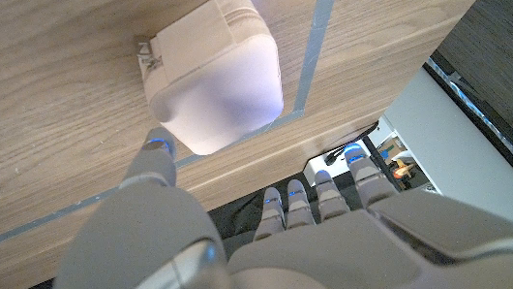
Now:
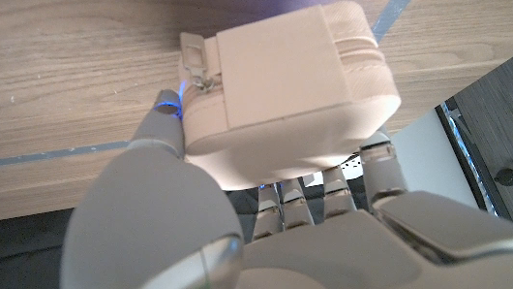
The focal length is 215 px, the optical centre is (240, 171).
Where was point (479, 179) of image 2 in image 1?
[501, 135]
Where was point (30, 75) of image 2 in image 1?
[26, 146]
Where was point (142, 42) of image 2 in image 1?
[111, 93]
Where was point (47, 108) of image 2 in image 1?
[48, 170]
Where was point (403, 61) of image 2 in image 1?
[357, 44]
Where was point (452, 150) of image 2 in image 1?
[463, 114]
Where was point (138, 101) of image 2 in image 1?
[124, 144]
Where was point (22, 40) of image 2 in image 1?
[13, 119]
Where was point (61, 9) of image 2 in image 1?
[38, 86]
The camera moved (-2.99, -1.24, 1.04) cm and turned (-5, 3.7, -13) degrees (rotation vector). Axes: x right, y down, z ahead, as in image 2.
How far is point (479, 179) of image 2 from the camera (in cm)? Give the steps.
In image 1: (501, 135)
Lens distortion: small
With the camera's turn undone = (501, 135) rotated by (5, -3.7, 13) degrees = (474, 174)
Disparity in x = 474 - 479 = -5 px, too small to triangulate
Estimated depth ≈ 137.3 cm
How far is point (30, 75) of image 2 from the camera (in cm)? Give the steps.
In image 1: (26, 146)
Lens distortion: small, but non-square pixels can throw off triangulation
Estimated depth ≈ 16.2 cm
